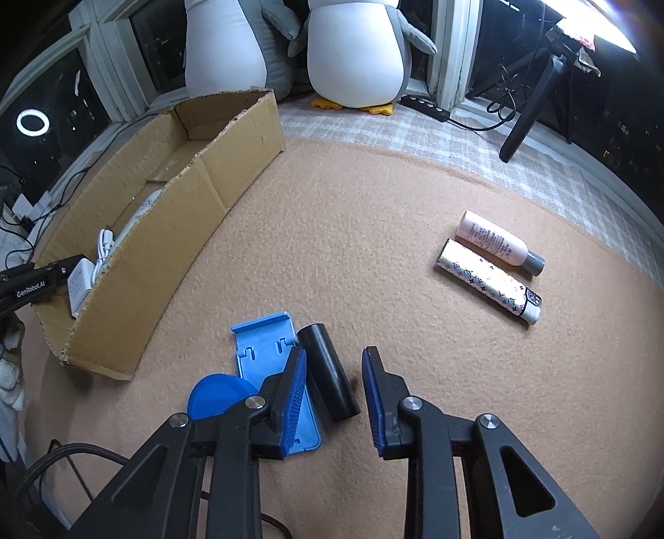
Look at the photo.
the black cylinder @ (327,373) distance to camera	12.0 centimeters
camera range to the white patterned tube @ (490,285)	13.9 centimeters
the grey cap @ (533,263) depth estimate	13.9 centimeters
